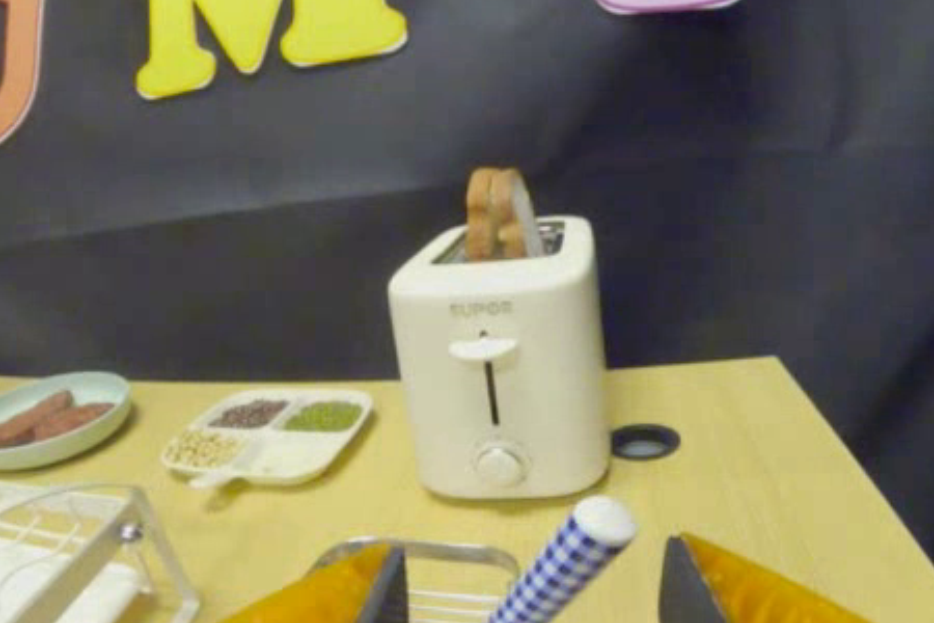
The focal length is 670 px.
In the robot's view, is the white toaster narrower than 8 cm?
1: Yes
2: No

2

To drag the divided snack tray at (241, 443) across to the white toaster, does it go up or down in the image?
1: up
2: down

1

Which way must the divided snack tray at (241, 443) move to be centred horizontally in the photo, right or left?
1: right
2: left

1

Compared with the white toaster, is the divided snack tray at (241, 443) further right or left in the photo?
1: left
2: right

1

